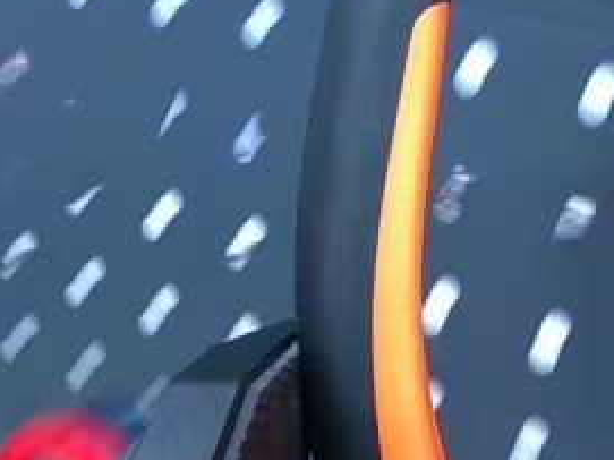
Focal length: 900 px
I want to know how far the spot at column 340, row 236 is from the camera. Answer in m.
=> That's 0.087 meters.
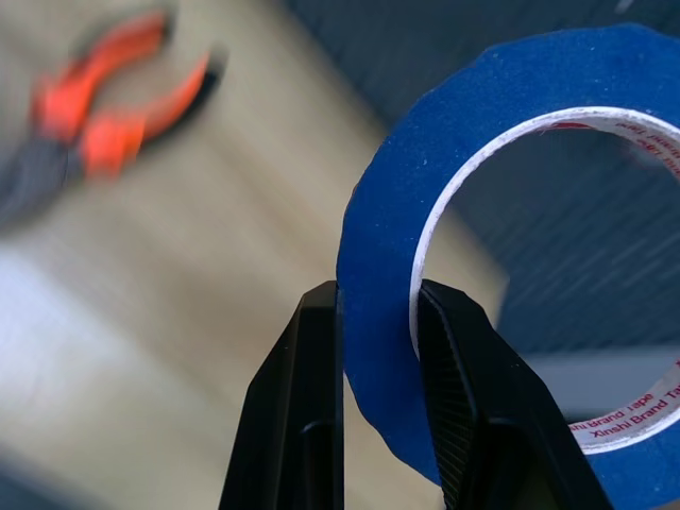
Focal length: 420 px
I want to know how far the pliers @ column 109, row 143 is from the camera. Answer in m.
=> That's 0.226 meters.
